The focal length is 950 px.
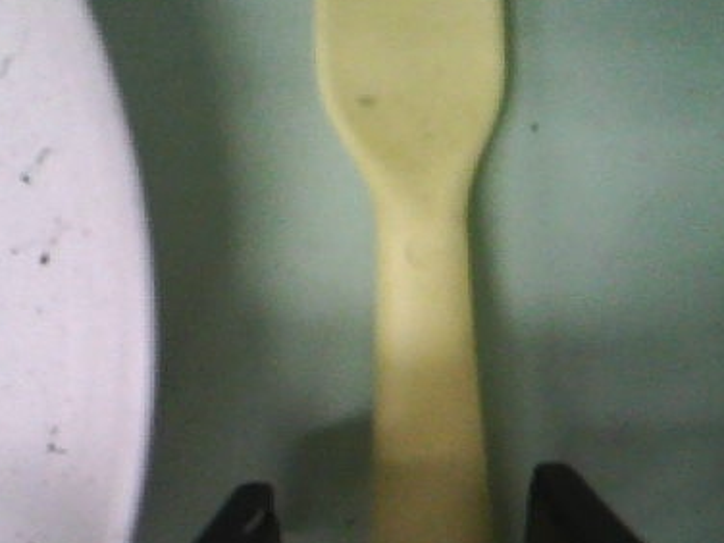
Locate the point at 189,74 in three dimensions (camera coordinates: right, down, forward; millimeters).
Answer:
(-23, -27, 130)

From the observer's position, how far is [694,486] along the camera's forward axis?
12.4 centimetres

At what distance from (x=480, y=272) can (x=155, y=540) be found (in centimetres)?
5.8

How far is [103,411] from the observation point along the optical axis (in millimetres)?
123

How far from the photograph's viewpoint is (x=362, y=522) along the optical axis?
5.05 inches

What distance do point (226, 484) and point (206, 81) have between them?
0.180 feet

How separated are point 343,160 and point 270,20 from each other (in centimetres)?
2.1

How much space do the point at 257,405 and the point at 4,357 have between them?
0.04m

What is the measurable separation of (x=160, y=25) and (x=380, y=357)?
5.4cm

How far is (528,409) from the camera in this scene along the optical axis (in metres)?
0.13

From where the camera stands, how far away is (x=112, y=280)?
11.9 centimetres

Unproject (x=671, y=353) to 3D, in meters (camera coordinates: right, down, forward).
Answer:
(0.041, 0.011, 0.124)

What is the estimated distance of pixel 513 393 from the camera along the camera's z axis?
0.13 meters

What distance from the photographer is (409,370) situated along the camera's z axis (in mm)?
121

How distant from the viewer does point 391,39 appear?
12.3 cm

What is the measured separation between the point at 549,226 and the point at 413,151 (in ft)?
0.07

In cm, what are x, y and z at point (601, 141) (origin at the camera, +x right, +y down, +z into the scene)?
(3.2, -1.7, 12.5)

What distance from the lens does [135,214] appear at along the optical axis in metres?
0.11
